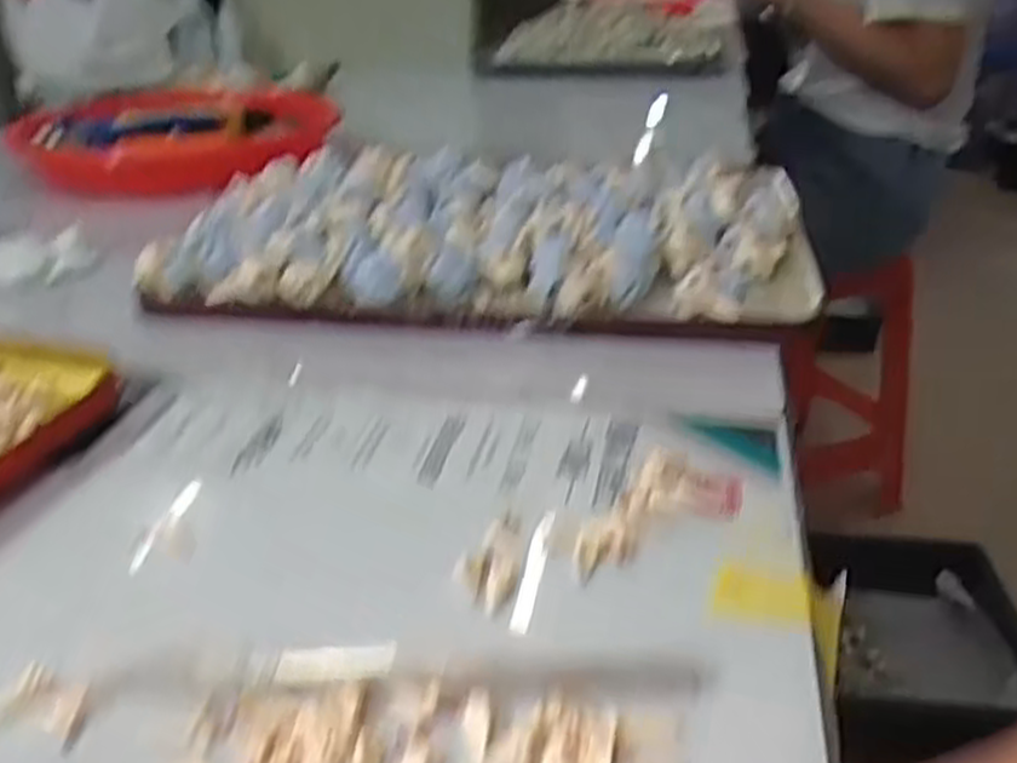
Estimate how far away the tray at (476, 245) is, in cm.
48.2
